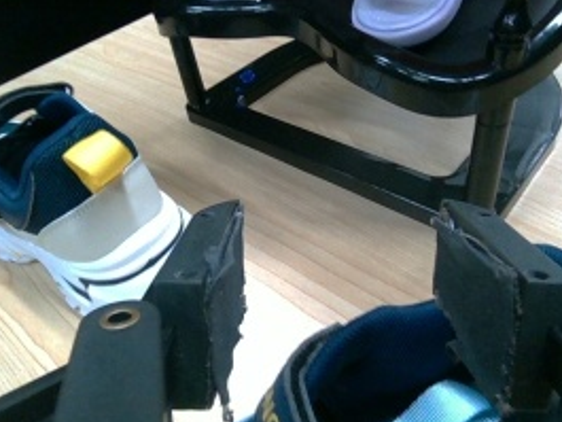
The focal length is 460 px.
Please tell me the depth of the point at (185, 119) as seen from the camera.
Approximately 40.6 cm.

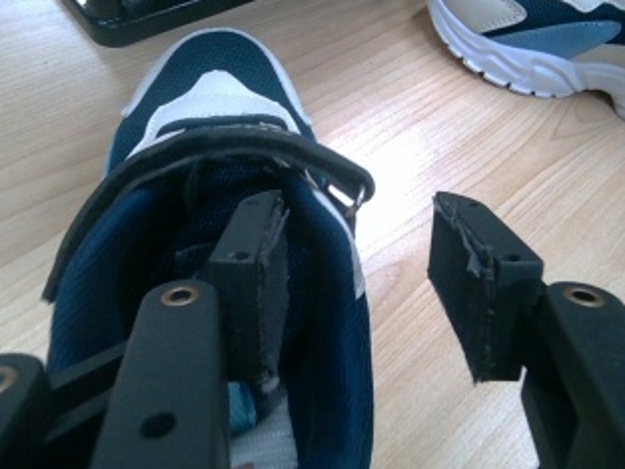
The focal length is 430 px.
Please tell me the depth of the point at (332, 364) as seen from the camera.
Approximately 9.5 cm.

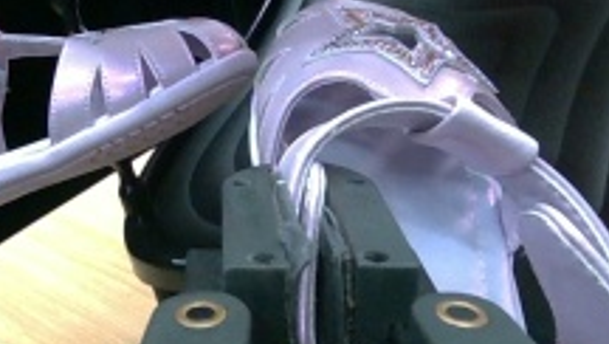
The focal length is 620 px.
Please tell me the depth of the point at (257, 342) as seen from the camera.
Approximately 7.7 cm.

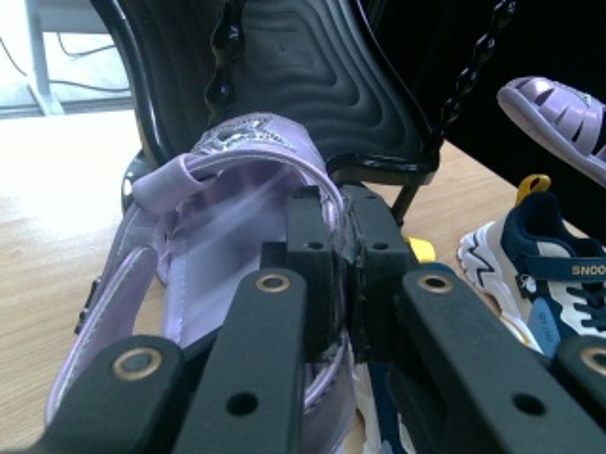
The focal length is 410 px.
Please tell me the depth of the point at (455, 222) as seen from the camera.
Approximately 51.5 cm.

